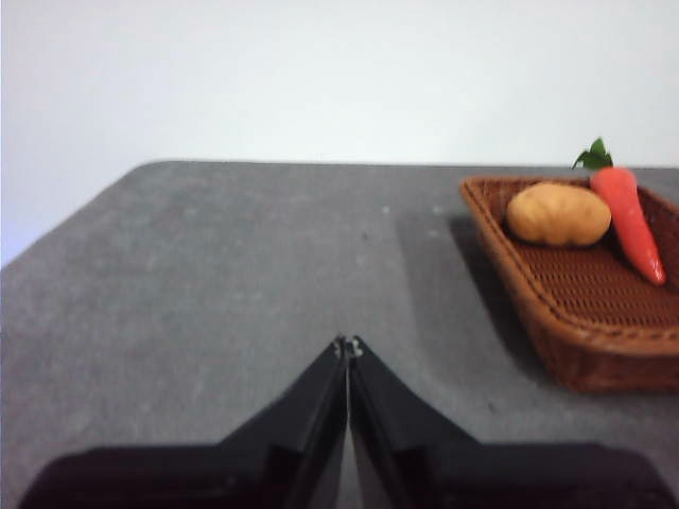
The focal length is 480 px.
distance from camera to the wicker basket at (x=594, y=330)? about 265 millimeters
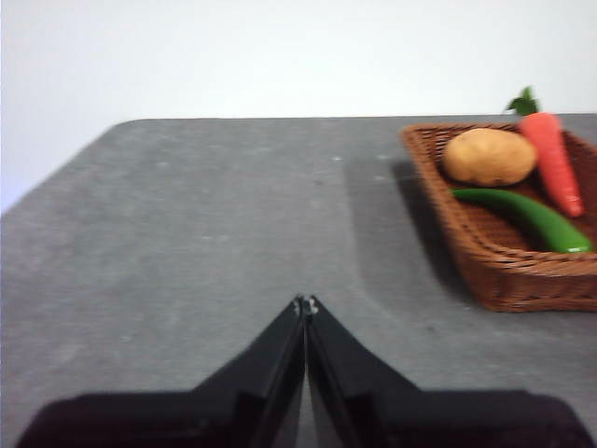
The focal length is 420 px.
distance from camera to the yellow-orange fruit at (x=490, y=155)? about 444 millimeters
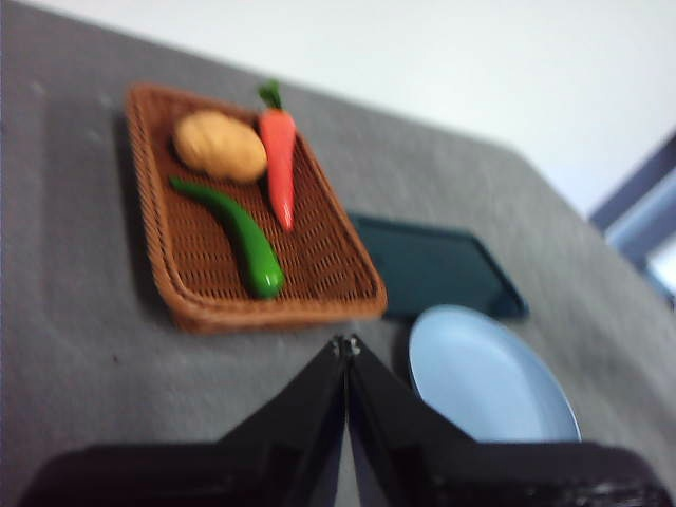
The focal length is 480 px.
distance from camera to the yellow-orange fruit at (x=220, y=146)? about 467 millimeters
